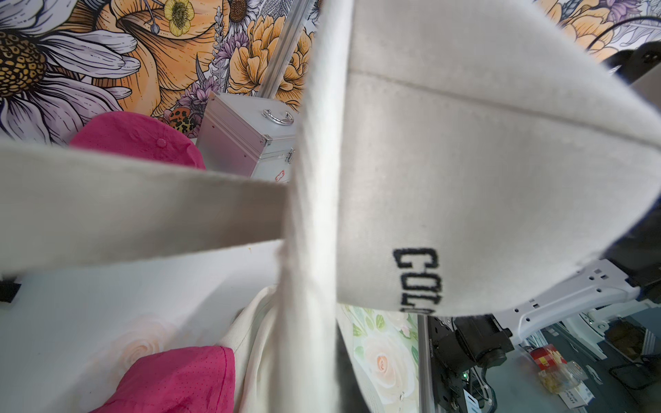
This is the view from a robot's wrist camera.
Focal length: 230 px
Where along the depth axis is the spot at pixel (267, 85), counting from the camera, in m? 0.752 meters.
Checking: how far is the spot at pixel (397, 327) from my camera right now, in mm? 503 millimeters.
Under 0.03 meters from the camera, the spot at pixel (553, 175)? No.
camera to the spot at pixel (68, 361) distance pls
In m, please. 0.226 meters.
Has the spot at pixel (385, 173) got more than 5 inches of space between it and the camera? No.
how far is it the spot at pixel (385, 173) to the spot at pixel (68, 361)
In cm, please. 34.7 centimeters.
